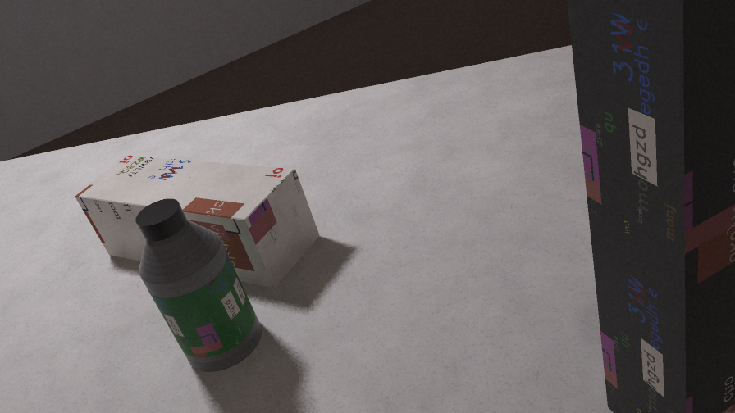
Question: Depth of the bottle near [196, 288] from the viewer? Give it in m. Answer in a sentence.
Answer: I'd say 0.464 m.

Question: Along the viewing direction, how far away is the spot at [624, 297]? Give it in m. Answer in a sentence.
Answer: That's 0.325 m.

Question: What is the distance between the camera and the spot at [452, 197]? Give it in m. Tell me briefly.
Answer: Close to 0.607 m.

Question: Please report the distance between the lens and the box near [214, 200]. Give it in m. Answer in a sentence.
Answer: It's 0.563 m away.

Question: Camera distance of the spot at [130, 197]? Give it in m. Tell me briefly.
Answer: Roughly 0.605 m.

